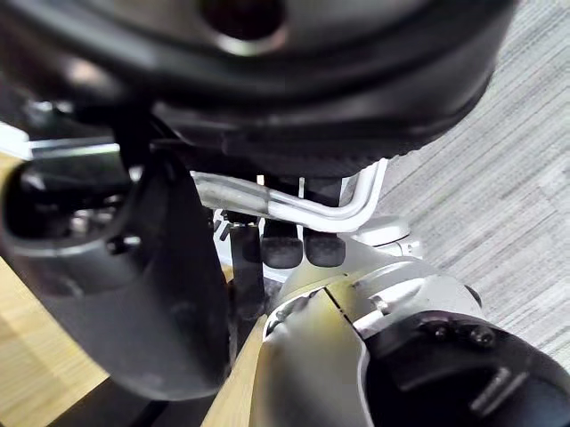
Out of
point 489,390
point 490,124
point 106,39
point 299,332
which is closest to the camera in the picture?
point 106,39

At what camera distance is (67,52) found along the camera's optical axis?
1.48 inches

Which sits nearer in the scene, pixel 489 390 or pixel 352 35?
pixel 352 35

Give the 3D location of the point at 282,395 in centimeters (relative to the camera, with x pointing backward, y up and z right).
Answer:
(-12.1, -8.0, -0.3)

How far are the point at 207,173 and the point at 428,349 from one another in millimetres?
112

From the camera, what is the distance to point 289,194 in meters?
0.092

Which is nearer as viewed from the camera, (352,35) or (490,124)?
(352,35)

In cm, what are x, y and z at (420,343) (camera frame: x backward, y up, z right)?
(-11.6, -5.5, 5.6)

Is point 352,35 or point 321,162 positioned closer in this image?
point 352,35

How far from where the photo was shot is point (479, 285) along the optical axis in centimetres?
66.4

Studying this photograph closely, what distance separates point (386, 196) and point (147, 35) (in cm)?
68.7

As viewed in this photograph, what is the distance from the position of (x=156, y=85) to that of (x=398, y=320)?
0.136m

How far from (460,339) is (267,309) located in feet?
0.400

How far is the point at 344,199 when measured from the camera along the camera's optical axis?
0.097 meters

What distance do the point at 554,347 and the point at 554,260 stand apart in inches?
9.04

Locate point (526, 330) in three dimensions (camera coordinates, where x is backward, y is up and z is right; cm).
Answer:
(-66.3, -28.2, 59.0)

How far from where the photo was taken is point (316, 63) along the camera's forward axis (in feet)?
0.140

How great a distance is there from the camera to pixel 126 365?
0.057 meters

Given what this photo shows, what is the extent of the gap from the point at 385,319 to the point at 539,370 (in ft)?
0.192

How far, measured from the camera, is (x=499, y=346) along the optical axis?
0.105 meters

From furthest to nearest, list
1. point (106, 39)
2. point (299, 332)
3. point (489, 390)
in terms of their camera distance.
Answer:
point (299, 332) > point (489, 390) > point (106, 39)

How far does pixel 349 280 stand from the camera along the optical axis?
0.557 feet

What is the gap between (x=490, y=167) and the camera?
622 millimetres
